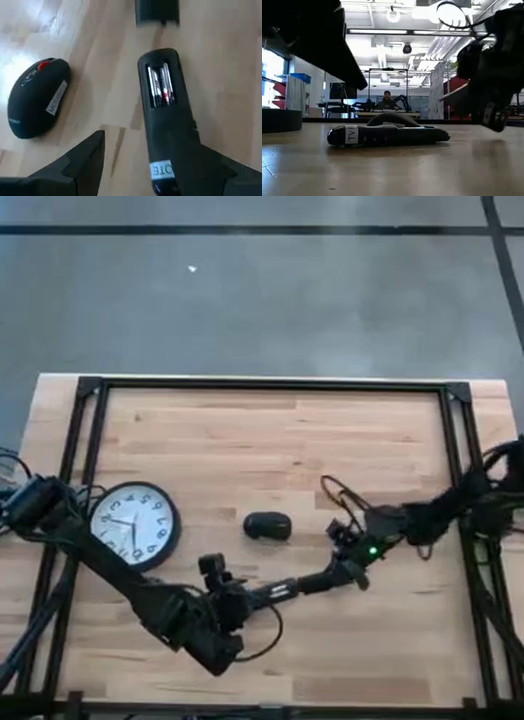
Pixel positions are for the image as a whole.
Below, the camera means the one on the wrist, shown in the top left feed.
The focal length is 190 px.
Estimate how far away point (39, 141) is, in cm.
22.0
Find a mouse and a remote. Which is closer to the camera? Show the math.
Mouse: pixel (38, 95), depth ≈ 20.3 cm
Remote: pixel (164, 117), depth ≈ 15.9 cm
Comparison: 15.9 < 20.3
Answer: remote
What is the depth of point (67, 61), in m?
0.249
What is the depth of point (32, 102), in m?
0.202
